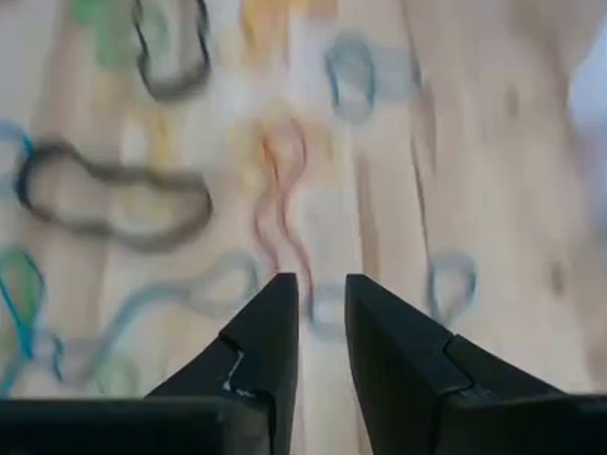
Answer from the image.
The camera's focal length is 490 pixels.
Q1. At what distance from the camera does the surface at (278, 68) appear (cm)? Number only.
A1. 39.7

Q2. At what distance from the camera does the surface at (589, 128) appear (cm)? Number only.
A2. 36.9

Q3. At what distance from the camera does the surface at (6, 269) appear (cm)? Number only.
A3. 33.5

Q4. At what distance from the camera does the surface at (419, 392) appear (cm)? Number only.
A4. 6.5

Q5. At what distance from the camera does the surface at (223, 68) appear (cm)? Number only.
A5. 39.8

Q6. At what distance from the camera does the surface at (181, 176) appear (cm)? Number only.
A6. 36.1

